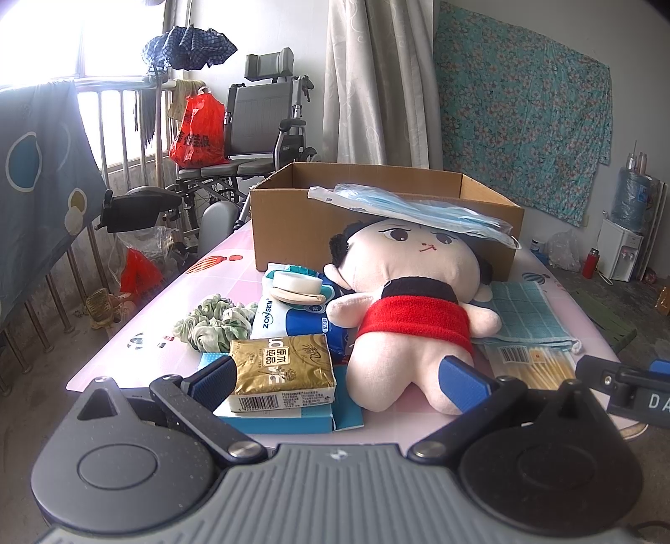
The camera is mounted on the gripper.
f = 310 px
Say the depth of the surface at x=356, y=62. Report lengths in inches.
approximately 49.8 in

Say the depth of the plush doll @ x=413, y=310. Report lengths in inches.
approximately 9.1 in

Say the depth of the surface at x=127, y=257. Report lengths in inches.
approximately 41.5 in

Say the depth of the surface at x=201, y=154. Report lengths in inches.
approximately 75.0 in

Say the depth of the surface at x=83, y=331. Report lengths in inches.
approximately 39.8 in

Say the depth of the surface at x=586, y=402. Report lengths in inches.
approximately 2.6 in

